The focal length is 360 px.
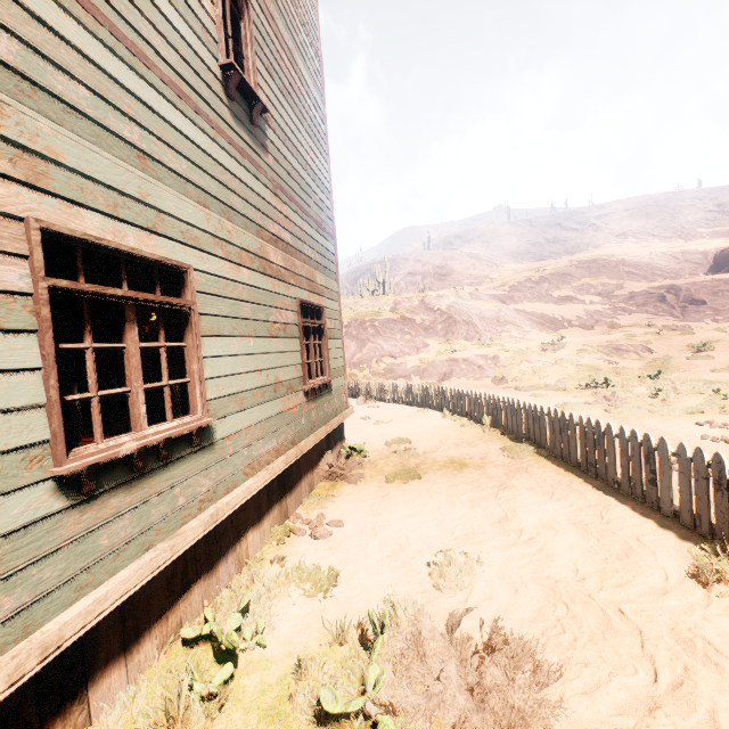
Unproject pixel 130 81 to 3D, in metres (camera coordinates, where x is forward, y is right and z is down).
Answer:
(2.91, -1.87, -2.26)

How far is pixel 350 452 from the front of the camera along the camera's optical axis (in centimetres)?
830

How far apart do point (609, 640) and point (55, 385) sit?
4357 mm

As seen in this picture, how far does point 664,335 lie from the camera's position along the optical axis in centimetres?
2289

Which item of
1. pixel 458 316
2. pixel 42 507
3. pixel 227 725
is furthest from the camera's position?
pixel 458 316

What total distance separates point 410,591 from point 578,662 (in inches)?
57.1

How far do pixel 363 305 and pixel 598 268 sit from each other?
30.6 metres

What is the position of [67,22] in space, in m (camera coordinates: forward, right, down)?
(2.43, -1.98, -2.28)

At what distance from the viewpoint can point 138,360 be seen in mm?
2861

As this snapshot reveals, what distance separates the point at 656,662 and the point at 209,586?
149 inches

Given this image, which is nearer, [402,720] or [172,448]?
[402,720]

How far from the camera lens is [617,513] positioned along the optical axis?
4867 mm

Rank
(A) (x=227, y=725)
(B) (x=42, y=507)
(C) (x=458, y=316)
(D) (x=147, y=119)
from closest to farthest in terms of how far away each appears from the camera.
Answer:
(B) (x=42, y=507)
(A) (x=227, y=725)
(D) (x=147, y=119)
(C) (x=458, y=316)

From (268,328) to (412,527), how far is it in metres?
3.34

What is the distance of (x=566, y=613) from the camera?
10.5ft

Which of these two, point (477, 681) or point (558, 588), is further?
point (558, 588)

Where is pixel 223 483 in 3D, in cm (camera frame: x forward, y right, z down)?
(379, -146, 124)

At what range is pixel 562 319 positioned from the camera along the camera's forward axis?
32.1m

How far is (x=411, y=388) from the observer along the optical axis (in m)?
14.5

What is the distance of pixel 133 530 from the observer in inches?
105

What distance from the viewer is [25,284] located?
2.07 meters

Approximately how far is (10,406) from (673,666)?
4.60 meters

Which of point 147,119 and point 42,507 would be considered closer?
point 42,507
